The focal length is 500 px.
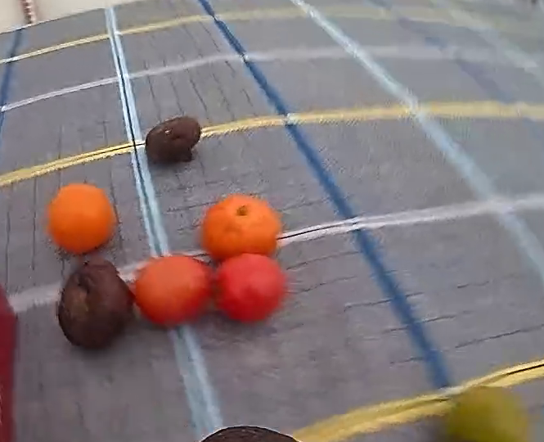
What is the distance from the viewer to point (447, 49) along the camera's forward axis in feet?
1.59

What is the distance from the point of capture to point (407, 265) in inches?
10.08

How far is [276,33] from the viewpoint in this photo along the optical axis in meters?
0.47

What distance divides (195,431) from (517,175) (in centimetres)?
27.8

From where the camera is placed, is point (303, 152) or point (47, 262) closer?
point (47, 262)

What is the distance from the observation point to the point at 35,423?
0.18 metres

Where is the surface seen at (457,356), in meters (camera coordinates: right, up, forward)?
(0.087, -0.059, 0.217)

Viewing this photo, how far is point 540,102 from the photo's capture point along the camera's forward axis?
42.5cm

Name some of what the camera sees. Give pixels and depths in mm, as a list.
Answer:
- tabletop (405,305): 236 mm

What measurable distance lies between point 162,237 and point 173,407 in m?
0.10

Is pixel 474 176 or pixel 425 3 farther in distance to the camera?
pixel 425 3

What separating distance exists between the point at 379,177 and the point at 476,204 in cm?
6.4

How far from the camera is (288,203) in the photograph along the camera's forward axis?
285mm

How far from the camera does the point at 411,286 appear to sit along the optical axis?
9.68 inches

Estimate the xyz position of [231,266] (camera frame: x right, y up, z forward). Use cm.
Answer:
(-1.7, -1.9, 21.4)

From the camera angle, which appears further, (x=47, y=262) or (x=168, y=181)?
(x=168, y=181)

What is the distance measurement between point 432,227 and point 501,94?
224 millimetres

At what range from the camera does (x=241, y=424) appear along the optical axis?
18.8 cm
